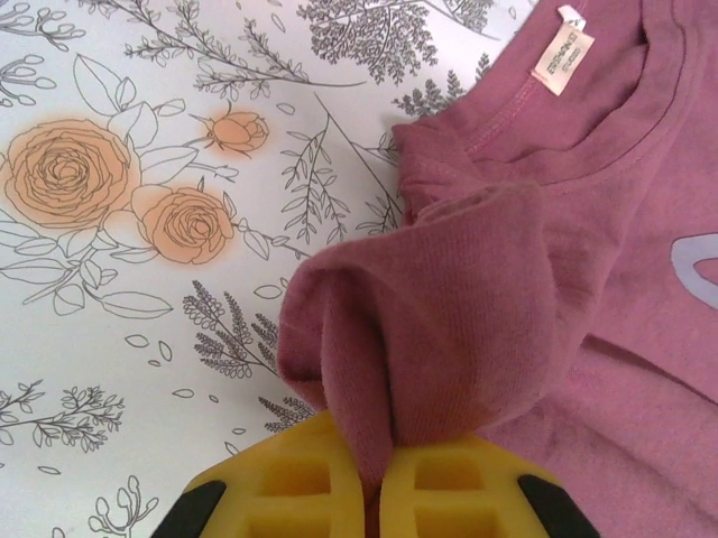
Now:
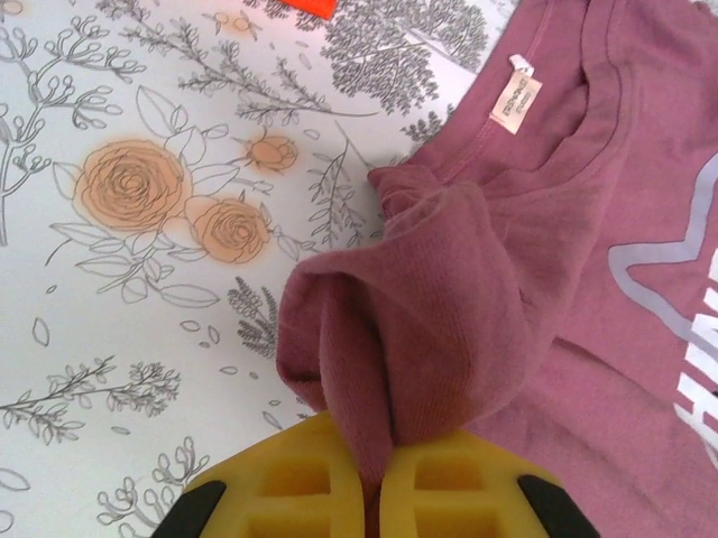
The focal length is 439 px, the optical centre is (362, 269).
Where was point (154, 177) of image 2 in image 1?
[94, 163]
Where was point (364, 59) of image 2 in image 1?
[348, 20]
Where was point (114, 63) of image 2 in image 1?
[46, 27]
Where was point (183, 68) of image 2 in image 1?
[131, 33]
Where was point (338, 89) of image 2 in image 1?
[317, 54]
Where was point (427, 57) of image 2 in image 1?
[424, 16]
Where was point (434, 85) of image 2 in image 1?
[432, 49]
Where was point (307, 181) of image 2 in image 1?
[280, 164]
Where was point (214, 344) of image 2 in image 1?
[166, 362]
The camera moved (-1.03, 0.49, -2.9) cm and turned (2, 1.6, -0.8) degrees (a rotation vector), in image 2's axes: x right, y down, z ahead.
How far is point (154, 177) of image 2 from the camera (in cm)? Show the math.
In image 1: (94, 163)
Lens distortion: small
With the camera's turn undone = (94, 163) rotated by (-2, -1.6, 0.8) degrees = (81, 174)
Shift in x = 81 - 154 = -73 px
Pixels from centre = 81 - 362 = -281 px
Depth = (focal length * move right - pixels from centre * move ahead) / shift = (439 * (-1.03) - (-281) * (-2.9)) / (-73) = (-452.17 - 814.9) / (-73) = -1267.07 / (-73) = 17.4 cm
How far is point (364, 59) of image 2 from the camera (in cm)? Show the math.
In image 1: (348, 20)
Lens distortion: small
With the camera's turn undone = (348, 20) rotated by (-2, -1.6, 0.8) degrees = (339, 39)
Shift in x = 339 - 364 = -25 px
Pixels from centre = 339 - 362 = -23 px
Depth = (focal length * move right - pixels from centre * move ahead) / shift = (439 * (-1.03) - (-23) * (-2.9)) / (-25) = (-452.17 - 66.7) / (-25) = -518.87 / (-25) = 20.8 cm
